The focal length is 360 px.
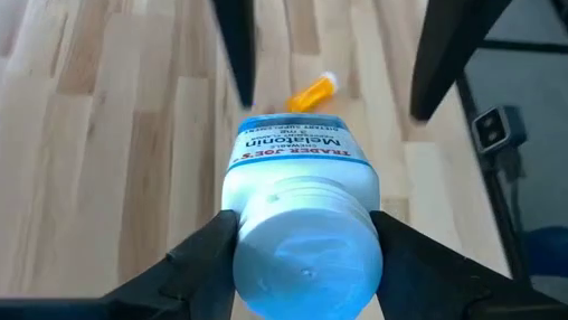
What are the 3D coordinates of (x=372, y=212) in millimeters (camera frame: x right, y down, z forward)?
(25, 15, 104)

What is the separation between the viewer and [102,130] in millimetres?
376

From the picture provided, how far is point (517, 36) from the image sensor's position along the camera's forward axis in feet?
5.988

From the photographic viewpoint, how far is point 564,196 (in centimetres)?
147.7

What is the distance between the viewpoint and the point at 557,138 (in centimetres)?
159.4

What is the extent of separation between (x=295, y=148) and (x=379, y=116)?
35.5 centimetres

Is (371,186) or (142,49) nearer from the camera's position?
(371,186)

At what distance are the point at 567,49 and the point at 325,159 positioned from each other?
2.321 m

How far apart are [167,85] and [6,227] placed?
0.210 m

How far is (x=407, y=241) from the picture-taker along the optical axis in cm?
8.4

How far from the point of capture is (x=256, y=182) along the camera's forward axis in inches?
4.13

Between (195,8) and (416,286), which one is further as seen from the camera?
(195,8)

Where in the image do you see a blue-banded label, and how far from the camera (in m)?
[299, 141], 0.117 m

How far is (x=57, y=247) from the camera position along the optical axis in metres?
0.323

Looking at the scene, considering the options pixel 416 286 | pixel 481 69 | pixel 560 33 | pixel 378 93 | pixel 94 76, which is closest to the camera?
pixel 416 286

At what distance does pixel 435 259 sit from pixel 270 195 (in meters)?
0.042

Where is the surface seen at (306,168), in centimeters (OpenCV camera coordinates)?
(0.7, 0.2, 10.5)

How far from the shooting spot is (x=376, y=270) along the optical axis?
0.091 metres
